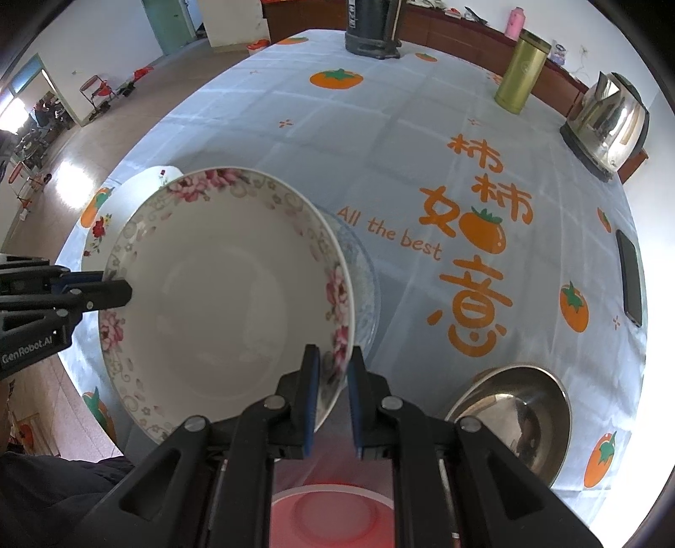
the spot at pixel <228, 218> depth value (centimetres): 14.8
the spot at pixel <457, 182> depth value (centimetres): 24.6
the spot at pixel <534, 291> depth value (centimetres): 20.2
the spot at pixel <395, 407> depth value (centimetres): 7.3
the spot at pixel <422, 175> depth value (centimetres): 25.0
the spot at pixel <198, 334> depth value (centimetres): 14.9
